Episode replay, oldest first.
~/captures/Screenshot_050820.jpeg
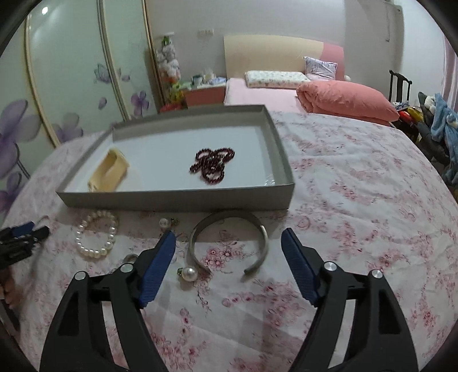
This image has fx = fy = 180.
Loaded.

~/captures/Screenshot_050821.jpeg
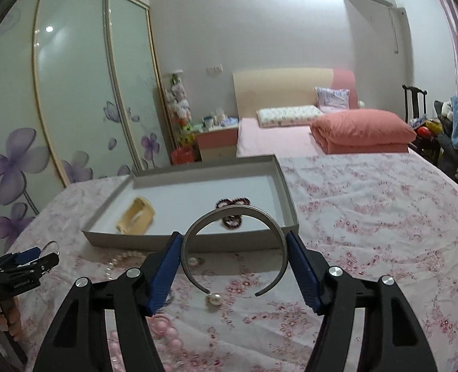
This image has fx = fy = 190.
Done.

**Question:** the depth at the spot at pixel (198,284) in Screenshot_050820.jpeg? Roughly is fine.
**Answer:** The range from the camera to the spot at pixel (198,284) in Screenshot_050820.jpeg is 124 mm.

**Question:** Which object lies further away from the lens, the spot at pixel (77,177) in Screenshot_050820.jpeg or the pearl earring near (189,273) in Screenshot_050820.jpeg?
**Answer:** Of the spot at pixel (77,177) in Screenshot_050820.jpeg and the pearl earring near (189,273) in Screenshot_050820.jpeg, the camera is farther from the spot at pixel (77,177) in Screenshot_050820.jpeg.

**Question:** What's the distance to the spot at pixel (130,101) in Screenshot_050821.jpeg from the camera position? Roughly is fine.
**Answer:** The distance from the camera to the spot at pixel (130,101) in Screenshot_050821.jpeg comes out to 1467 mm.

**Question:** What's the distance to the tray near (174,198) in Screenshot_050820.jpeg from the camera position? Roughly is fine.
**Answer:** The tray near (174,198) in Screenshot_050820.jpeg is at a depth of 156 mm.

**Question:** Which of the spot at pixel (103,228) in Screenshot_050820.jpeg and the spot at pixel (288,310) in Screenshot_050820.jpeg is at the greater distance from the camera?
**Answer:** Between the spot at pixel (103,228) in Screenshot_050820.jpeg and the spot at pixel (288,310) in Screenshot_050820.jpeg, the object deeper in the scene is the spot at pixel (103,228) in Screenshot_050820.jpeg.

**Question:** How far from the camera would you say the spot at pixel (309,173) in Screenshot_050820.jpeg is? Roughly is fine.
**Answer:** The estimated depth of the spot at pixel (309,173) in Screenshot_050820.jpeg from the camera is 203 mm.

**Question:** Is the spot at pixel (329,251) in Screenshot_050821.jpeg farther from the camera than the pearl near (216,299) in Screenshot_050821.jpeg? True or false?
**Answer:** True.

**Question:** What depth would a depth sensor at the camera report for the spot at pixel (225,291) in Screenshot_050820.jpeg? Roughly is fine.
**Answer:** The distance from the camera to the spot at pixel (225,291) in Screenshot_050820.jpeg comes out to 118 mm.

